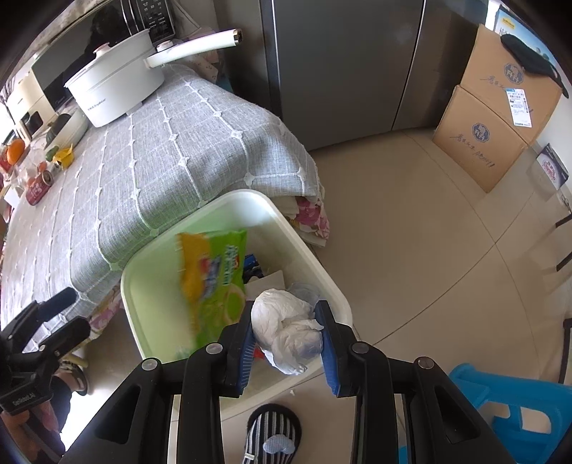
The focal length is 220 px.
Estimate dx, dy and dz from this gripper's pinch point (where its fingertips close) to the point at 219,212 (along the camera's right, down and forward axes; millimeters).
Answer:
(-87, -84, 136)

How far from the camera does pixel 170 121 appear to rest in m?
0.266

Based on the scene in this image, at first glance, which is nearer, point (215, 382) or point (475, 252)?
point (215, 382)

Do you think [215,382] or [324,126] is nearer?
[215,382]

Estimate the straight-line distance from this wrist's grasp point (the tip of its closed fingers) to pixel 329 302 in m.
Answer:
0.093

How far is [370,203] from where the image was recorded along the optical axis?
54.9 centimetres

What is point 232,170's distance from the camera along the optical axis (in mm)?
238

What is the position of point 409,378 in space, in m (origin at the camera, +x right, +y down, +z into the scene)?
(0.045, 0.047, 0.062)

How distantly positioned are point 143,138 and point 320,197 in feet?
1.033

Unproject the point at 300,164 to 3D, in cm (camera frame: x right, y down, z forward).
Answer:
(1.6, -11.0, 26.6)

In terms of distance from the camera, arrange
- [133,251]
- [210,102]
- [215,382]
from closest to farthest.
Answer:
1. [215,382]
2. [133,251]
3. [210,102]

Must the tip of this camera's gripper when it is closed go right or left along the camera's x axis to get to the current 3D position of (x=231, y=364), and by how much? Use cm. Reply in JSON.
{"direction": "left", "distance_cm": 2.1}

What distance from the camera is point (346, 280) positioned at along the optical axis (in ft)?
1.556

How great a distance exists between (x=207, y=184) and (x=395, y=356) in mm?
479

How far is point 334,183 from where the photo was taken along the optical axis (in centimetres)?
57.7

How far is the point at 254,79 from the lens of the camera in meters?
0.469

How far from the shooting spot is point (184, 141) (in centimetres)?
23.7

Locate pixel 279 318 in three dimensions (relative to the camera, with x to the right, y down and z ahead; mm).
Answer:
(-4, 30, 92)

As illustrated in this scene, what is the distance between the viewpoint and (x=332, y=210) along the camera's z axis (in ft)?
1.784

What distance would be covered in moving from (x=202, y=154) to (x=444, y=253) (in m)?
0.593

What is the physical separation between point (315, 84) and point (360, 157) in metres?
0.294

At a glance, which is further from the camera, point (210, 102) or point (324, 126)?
point (324, 126)

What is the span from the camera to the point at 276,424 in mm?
322

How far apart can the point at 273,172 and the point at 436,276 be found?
47.1 centimetres

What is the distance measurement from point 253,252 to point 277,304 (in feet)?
0.960

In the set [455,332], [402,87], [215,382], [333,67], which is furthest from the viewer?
[402,87]

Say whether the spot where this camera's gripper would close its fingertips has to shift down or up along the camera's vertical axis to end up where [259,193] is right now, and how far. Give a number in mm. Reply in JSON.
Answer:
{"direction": "up", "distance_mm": 104}
